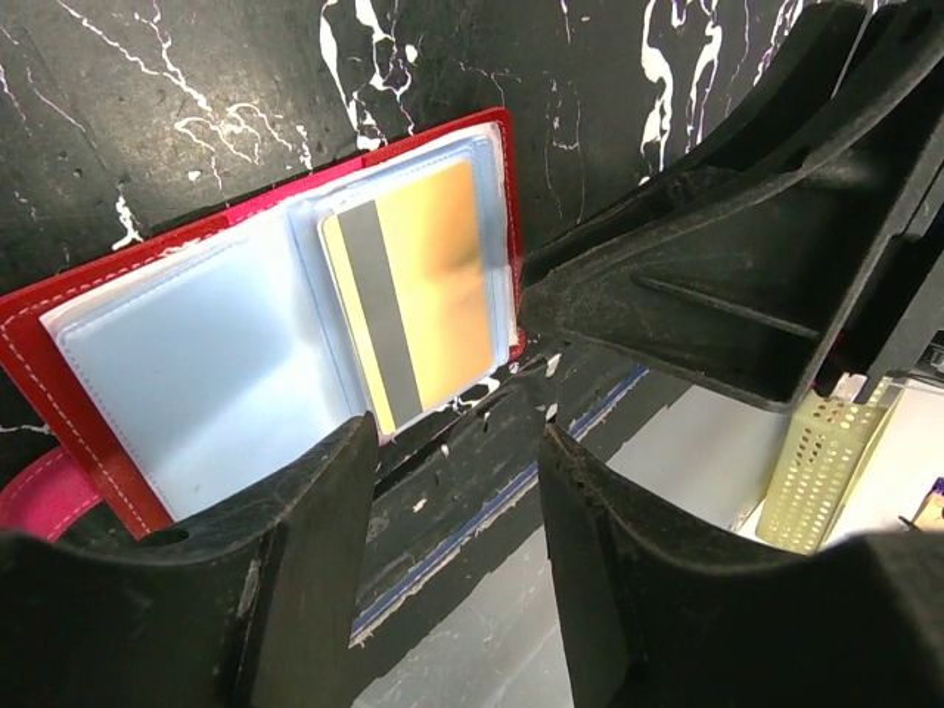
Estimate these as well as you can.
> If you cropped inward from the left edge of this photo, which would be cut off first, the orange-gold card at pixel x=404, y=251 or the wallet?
the wallet
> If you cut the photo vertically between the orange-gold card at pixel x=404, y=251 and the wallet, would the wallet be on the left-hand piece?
yes
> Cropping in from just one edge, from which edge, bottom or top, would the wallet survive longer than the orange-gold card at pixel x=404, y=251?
top
